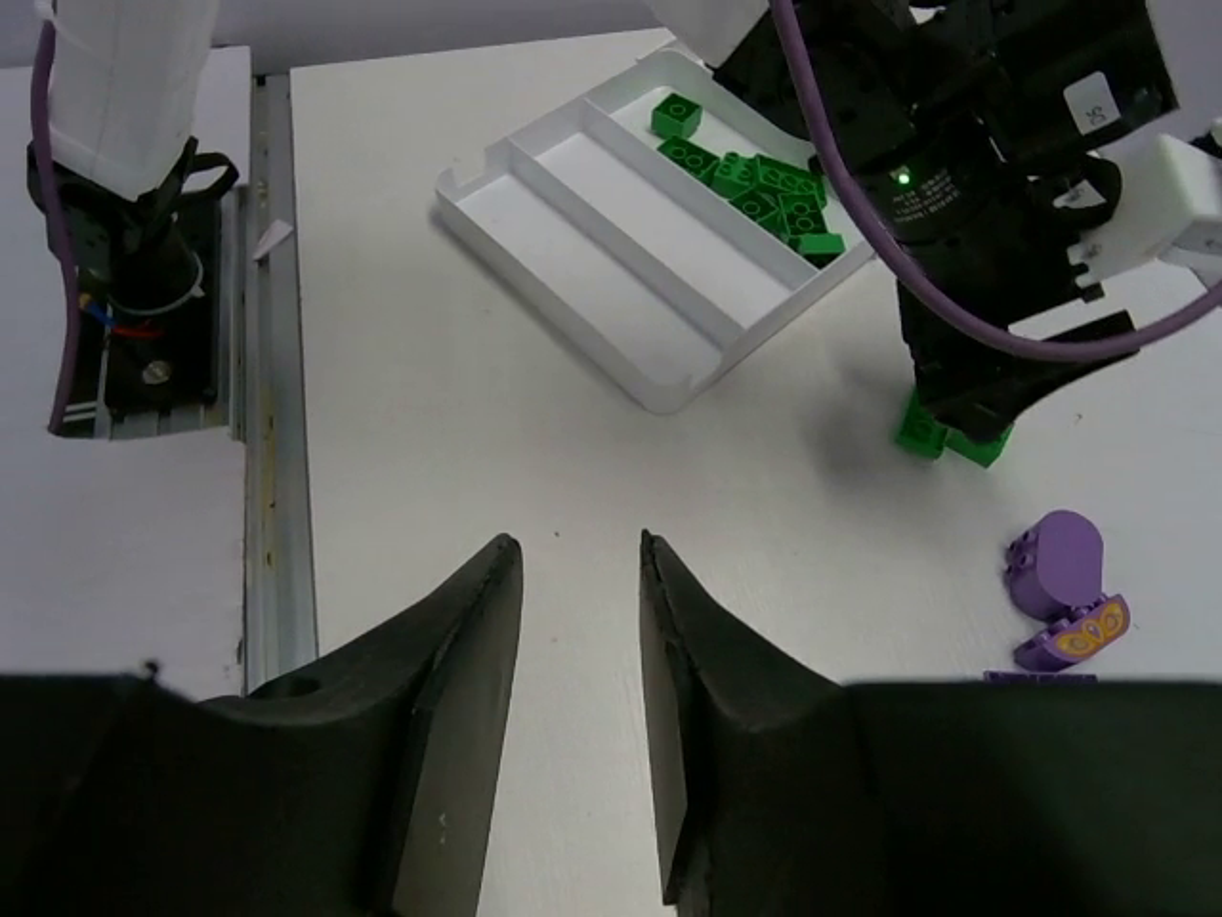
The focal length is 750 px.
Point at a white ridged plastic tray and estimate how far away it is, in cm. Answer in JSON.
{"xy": [634, 258], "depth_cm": 56.7}
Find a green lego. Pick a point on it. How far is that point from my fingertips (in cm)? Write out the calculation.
Where the fingertips would meet: at (579, 553), depth ≈ 14.9 cm
Green lego: at (676, 115), depth ≈ 63.2 cm
Ahead = object depth - fingertip depth = 63.2 - 14.9 = 48.3 cm
Right of the fingertips ≈ 6.2 cm
Down from the fingertips ≈ -31.7 cm
Straight-line distance = sqrt(ahead^2 + right^2 + down^2) = sqrt(48.3^2 + 6.2^2 + (-31.7)^2) = 58.1 cm
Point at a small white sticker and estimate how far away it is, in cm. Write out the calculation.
Position in the image: (1093, 104)
Edges: (1082, 81), (1103, 126)
Size in the image = sqrt((1103 - 1082)^2 + (126 - 81)^2) = 50 px
Physical size ≈ 1.9 cm
Distance = focal length * physical size / size in the image = 750 * 1.9 / 50 = 28.5 cm
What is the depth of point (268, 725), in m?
0.042
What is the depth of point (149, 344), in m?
0.513
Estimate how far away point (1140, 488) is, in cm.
50.3
